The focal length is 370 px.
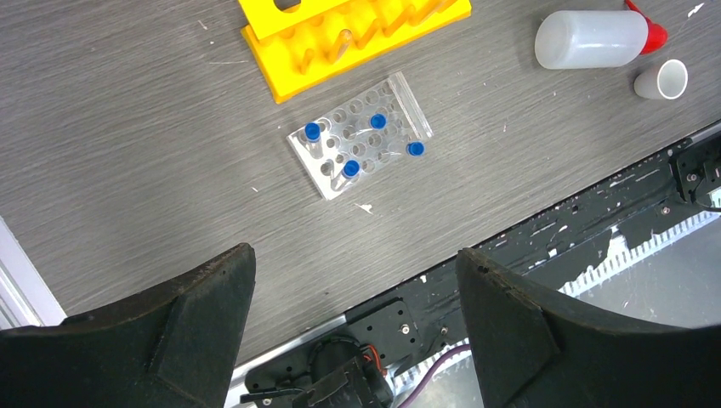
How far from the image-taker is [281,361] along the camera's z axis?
0.41m

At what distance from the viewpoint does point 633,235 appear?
49.5 centimetres

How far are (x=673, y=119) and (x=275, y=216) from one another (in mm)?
534

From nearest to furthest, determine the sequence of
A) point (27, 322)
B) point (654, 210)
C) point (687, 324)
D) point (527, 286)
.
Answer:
point (527, 286) < point (27, 322) < point (654, 210) < point (687, 324)

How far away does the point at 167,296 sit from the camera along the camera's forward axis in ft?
0.29

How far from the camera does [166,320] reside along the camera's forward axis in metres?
0.08

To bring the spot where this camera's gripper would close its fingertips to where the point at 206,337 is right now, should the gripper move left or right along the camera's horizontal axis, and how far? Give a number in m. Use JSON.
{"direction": "left", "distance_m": 0.041}

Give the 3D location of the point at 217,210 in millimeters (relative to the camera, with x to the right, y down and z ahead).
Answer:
(-147, 4, 378)

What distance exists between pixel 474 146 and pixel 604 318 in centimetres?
37.8

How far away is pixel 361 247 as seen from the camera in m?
0.42

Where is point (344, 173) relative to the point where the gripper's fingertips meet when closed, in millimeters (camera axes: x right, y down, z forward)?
(-11, -46, 174)

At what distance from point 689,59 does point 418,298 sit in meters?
0.47

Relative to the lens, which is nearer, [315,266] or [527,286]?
[527,286]

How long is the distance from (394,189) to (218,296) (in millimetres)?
320

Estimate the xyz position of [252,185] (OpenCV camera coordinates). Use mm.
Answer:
(-112, -22, 382)

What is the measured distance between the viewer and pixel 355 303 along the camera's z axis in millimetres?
425

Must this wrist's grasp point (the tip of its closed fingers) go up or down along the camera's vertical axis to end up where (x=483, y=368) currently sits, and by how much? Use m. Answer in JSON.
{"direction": "down", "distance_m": 0.033}

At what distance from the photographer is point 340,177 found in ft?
1.24

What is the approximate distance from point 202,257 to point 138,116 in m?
0.15

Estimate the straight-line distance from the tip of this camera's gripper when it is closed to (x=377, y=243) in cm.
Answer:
27.4

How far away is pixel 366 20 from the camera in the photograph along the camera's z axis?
1.217 ft

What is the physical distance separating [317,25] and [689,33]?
485mm

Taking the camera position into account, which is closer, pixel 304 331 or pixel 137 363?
pixel 137 363

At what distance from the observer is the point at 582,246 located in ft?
1.57

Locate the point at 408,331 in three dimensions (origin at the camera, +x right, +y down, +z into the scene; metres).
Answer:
(0.058, 0.149, 0.436)

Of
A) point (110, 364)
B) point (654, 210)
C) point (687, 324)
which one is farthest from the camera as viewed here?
point (687, 324)

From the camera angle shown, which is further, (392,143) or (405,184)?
(405,184)
